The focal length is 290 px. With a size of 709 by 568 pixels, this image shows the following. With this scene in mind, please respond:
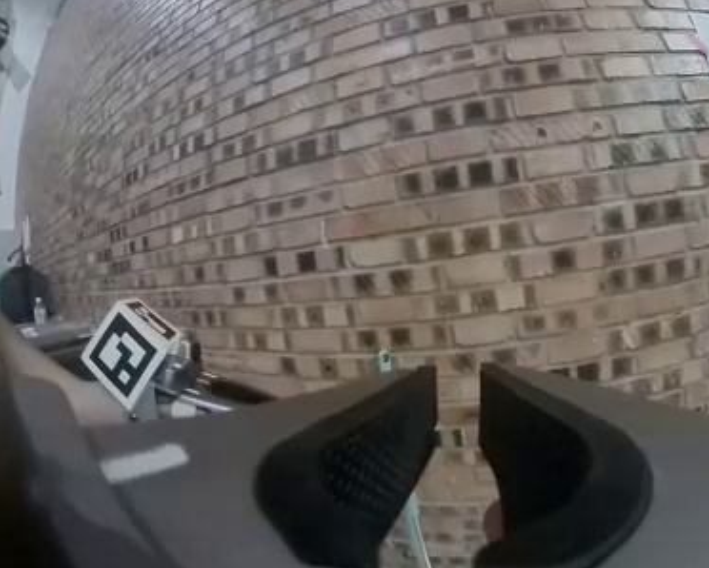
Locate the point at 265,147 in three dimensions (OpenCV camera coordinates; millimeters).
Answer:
(-229, -315, 670)

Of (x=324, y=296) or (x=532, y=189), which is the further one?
(x=324, y=296)

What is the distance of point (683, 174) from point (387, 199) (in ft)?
1.967

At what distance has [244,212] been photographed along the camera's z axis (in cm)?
72.6

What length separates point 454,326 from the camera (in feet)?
1.764

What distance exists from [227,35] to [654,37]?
1135 mm

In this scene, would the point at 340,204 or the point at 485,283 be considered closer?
the point at 485,283

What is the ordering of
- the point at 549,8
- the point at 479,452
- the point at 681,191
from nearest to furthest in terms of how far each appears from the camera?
the point at 681,191 → the point at 549,8 → the point at 479,452

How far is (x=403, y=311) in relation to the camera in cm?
58.0

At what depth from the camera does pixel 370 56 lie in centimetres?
51.5

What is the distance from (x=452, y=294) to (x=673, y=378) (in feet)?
1.680

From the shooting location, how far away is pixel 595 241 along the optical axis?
38.8cm

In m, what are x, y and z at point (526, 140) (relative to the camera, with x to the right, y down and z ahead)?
(0.300, -0.259, 0.409)

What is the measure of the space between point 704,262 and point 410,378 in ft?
2.141

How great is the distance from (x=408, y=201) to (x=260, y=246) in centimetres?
38.3

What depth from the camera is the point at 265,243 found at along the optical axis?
70.8cm

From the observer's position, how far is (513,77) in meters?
0.393

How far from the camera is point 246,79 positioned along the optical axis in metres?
0.677

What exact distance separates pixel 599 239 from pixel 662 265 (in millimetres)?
146

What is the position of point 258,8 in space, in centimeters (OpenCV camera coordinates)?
(-35.0, -75.5, 63.8)

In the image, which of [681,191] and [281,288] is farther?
[281,288]

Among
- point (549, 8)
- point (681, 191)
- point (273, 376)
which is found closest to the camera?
point (681, 191)

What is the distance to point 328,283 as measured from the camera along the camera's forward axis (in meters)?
0.645
